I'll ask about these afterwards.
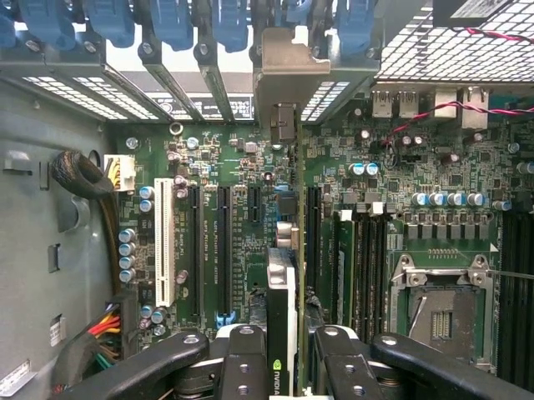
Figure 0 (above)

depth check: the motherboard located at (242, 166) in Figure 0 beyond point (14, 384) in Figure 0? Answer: Yes
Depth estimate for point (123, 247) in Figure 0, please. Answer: The depth of point (123, 247) in Figure 0 is 22.2 centimetres.
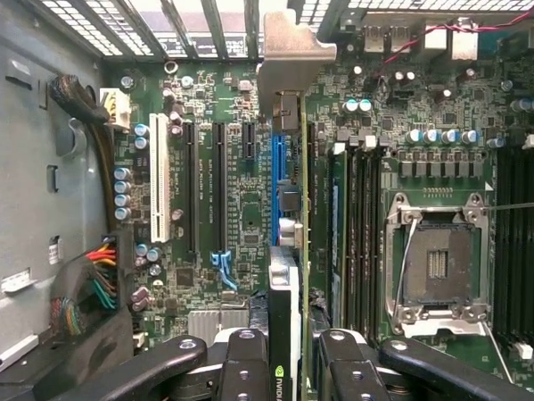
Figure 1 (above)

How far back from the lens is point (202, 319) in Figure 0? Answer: The camera depth at point (202, 319) in Figure 0 is 23.3 centimetres.
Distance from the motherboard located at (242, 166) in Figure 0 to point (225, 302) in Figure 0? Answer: The actual distance between point (225, 302) in Figure 0 and the motherboard located at (242, 166) in Figure 0 is close to 9.6 centimetres.
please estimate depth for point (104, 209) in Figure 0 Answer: Point (104, 209) in Figure 0 is at a depth of 21.5 centimetres.
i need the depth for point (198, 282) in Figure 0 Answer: The picture puts point (198, 282) in Figure 0 at a depth of 23.0 centimetres.
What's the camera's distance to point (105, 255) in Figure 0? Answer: The camera depth at point (105, 255) in Figure 0 is 22.3 centimetres.
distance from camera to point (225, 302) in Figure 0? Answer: The estimated depth of point (225, 302) in Figure 0 from the camera is 23.0 centimetres.
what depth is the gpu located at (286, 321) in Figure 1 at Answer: The camera depth at the gpu located at (286, 321) in Figure 1 is 12.4 centimetres.
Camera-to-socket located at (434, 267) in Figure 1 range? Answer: The camera's distance to the socket located at (434, 267) in Figure 1 comes out to 25.4 centimetres.
